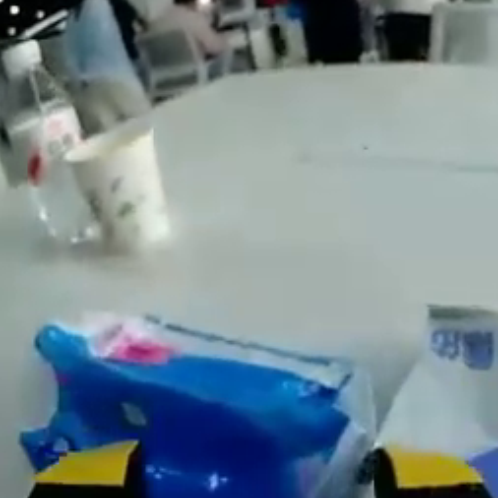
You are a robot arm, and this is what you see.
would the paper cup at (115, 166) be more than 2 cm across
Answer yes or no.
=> yes
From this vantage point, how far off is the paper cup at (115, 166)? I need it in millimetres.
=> about 262 mm
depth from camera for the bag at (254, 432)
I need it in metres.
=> about 0.122 m
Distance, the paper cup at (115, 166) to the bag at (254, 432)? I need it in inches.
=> about 8.1 in
